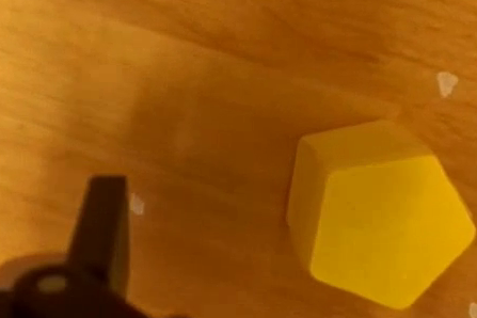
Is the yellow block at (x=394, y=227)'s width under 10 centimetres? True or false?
True
